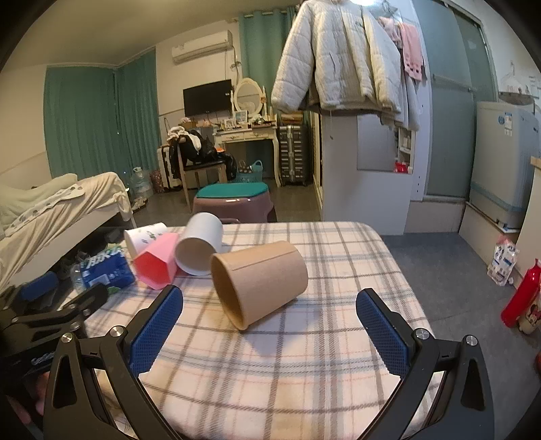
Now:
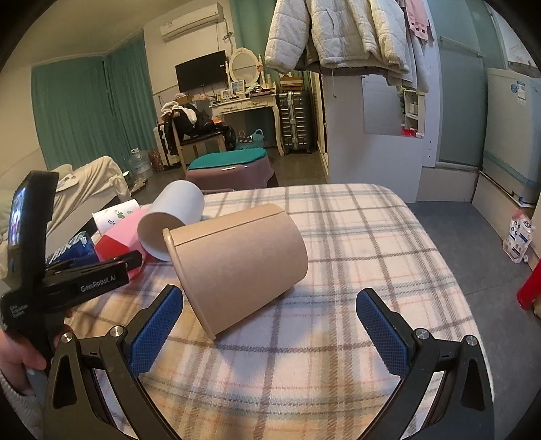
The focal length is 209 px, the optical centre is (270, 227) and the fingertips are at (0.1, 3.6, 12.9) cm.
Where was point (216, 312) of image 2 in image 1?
[253, 312]
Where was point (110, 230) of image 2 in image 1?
[148, 248]
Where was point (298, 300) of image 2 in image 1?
[298, 303]
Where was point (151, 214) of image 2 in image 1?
[188, 238]
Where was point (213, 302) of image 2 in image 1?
[252, 306]
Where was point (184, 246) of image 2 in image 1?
[239, 270]
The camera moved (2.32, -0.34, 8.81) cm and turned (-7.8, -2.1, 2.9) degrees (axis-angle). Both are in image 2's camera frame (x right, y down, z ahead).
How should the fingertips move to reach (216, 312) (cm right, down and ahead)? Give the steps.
Match in image 1: (253, 312)
Lens distortion: small
Corrected for the turn = (253, 312) rotated by (7.8, 2.1, -2.9) degrees = (265, 281)
Shift in x = 265 - 216 = 49 px
Pixels from centre = 265 - 270 = -5 px
Depth = (focal length · move right - pixels from centre · move ahead) / shift = (209 · 2.32 - (-5) · 8.81) / 49 = (484.88 - (-44.05)) / 49 = 528.93 / 49 = 10.8 cm
Right of the camera ≈ -3.0 cm
Down from the camera ≈ 4.8 cm
Offset = (right, down, depth) - fingertips = (-3.0, 4.8, 10.8) - (0.1, 3.6, 12.9) = (-3.1, 1.2, -2.1) cm
Between the fingers? maybe
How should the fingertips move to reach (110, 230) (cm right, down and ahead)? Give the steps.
Match in image 1: (148, 248)
Lens distortion: too large to triangulate
Depth by eye ≈ 19.7 cm
Right of the camera ≈ -19.2 cm
Down from the camera ≈ 0.4 cm
Offset = (right, down, depth) - fingertips = (-19.2, 0.4, 19.7) - (0.1, 3.6, 12.9) = (-19.3, -3.2, 6.8) cm
Between the fingers? no
